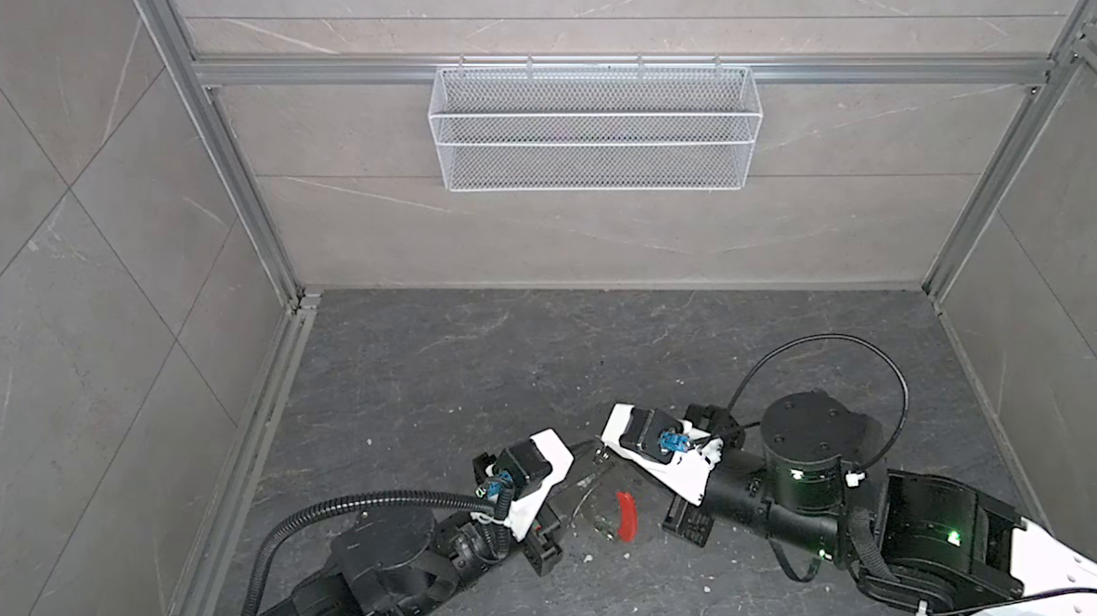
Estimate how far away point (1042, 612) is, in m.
0.404
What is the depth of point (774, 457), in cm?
41.8
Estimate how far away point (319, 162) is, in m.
1.065
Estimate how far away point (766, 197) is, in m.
1.122
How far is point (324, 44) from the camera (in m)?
0.916
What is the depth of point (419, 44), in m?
0.913
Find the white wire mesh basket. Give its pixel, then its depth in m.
(525, 144), 0.948 m
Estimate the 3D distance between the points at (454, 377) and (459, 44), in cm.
50.0
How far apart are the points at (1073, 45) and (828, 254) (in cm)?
44.6
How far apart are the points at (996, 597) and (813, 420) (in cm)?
14.7
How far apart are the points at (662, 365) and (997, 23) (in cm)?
66.8
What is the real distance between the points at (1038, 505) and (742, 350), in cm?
49.2
